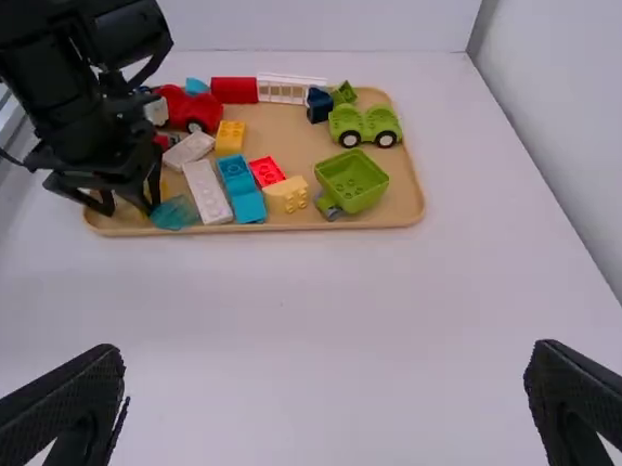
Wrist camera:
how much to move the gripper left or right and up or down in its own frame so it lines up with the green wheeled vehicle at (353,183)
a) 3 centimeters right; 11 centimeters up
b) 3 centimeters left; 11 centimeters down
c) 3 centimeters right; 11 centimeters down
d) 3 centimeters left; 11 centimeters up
c
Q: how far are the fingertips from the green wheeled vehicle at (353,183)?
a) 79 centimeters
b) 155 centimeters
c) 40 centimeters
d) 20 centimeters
c
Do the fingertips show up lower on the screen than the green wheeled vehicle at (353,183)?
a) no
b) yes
b
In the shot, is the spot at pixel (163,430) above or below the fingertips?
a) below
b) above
a
